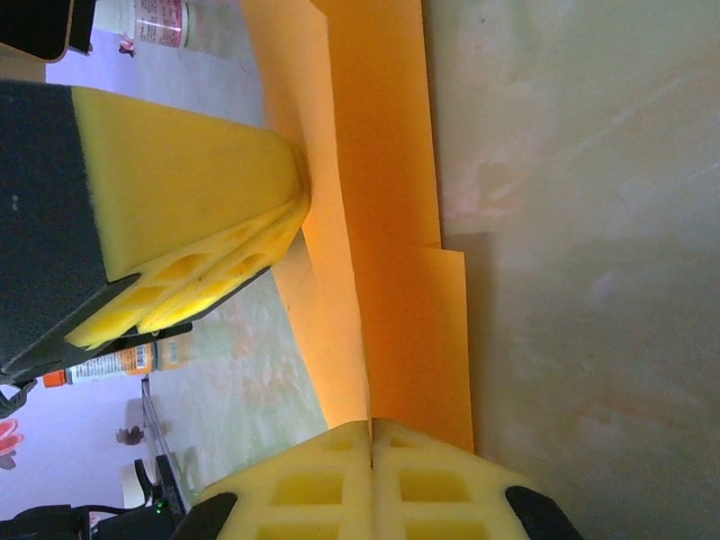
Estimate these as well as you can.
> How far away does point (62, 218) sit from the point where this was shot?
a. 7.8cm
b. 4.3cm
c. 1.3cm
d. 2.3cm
a.
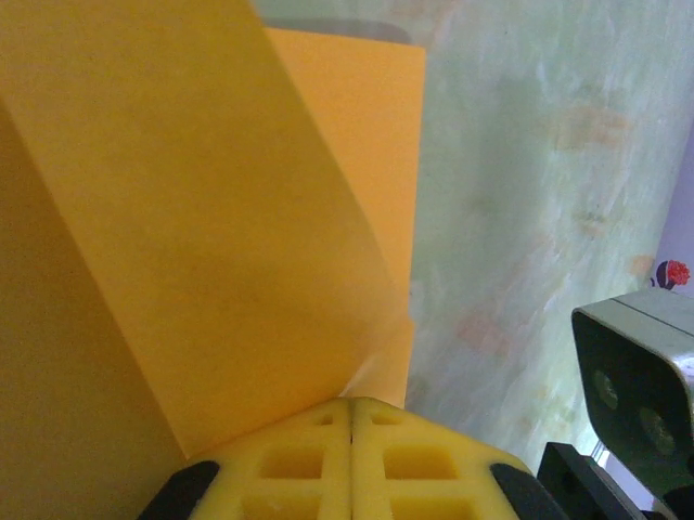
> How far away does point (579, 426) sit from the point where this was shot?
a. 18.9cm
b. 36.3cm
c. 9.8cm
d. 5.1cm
b.
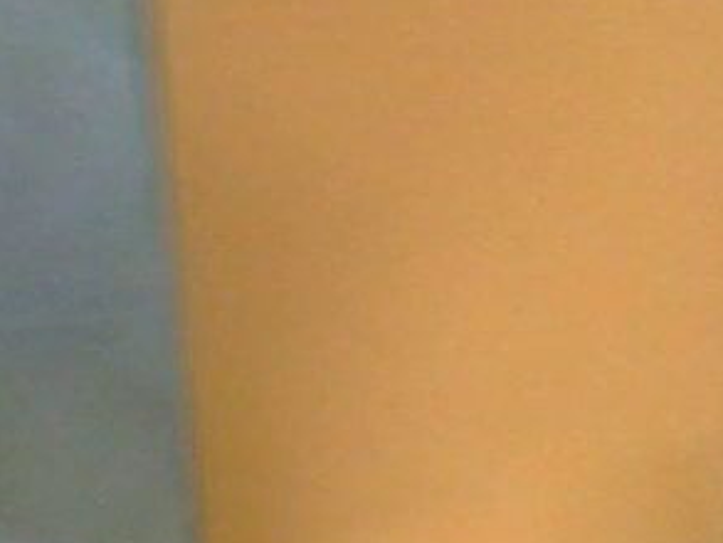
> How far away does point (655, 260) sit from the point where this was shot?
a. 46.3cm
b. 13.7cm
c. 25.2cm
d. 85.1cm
b.
